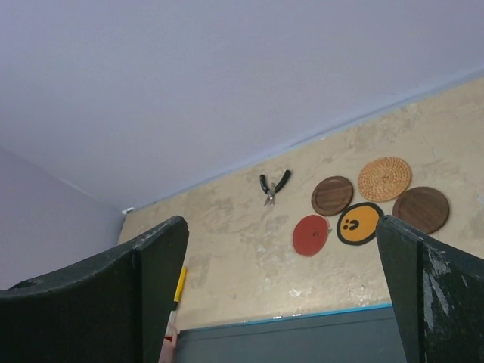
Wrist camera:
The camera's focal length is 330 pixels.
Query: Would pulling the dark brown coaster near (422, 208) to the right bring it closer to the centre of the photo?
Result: no
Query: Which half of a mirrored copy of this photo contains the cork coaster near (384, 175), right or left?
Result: left
